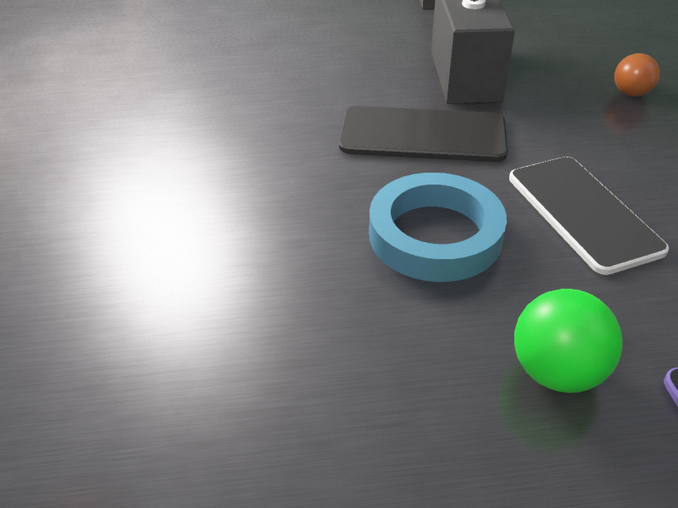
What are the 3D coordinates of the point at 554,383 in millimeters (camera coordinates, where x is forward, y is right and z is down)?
(444, 135, 81)

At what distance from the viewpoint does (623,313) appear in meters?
0.523

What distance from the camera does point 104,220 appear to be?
611 mm

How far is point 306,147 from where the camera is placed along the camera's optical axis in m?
0.687

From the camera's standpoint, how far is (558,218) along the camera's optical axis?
0.592m

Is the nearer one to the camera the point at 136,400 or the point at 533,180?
the point at 136,400

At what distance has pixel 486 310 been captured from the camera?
52.7cm

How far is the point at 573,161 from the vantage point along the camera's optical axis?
2.134 ft

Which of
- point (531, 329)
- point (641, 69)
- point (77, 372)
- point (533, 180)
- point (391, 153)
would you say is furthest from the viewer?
point (641, 69)

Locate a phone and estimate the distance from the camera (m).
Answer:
(588, 216), 0.593 m

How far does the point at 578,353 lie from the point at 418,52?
498 mm

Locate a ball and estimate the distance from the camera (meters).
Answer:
(568, 340), 0.430 meters

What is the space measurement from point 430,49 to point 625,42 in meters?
0.231

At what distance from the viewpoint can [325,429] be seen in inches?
17.86

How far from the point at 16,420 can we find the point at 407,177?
1.155 feet

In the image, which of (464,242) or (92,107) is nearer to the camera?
(464,242)

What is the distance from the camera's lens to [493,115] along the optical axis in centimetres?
70.9

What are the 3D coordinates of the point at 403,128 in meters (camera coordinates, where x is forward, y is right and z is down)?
(0.695, 0.063, -0.123)

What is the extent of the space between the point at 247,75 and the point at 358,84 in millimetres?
126
